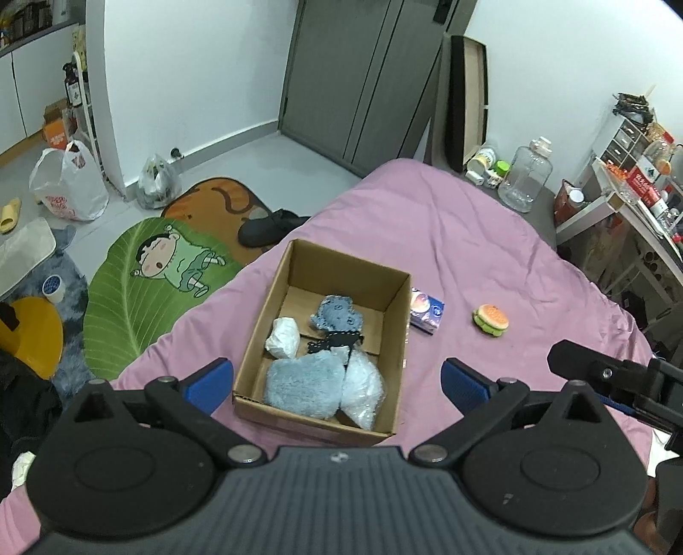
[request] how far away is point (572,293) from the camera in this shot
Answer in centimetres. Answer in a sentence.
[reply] Seen from the camera, point (572,293) lies at a depth of 56.7 centimetres.
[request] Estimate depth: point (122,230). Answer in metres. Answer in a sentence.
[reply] The z-distance from the camera to point (122,230) is 0.993 metres.
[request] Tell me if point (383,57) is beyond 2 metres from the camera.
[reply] No
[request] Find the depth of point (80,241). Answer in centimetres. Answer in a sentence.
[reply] The camera sees point (80,241) at a depth of 91.1 centimetres.
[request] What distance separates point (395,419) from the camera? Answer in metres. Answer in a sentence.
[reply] Point (395,419) lies at roughly 0.274 metres from the camera.
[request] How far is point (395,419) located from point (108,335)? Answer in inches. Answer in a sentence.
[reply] Going straight from point (395,419) to point (108,335) covers 34.2 inches.
